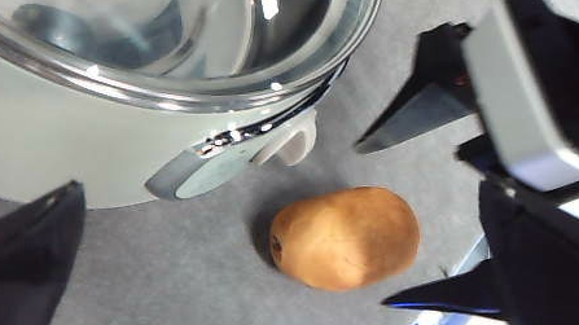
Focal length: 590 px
Edge to edge, the potato spans 2.1 inches.
The potato sits 13.0 inches from the camera.
The actual length of the potato is close to 3.6 inches.
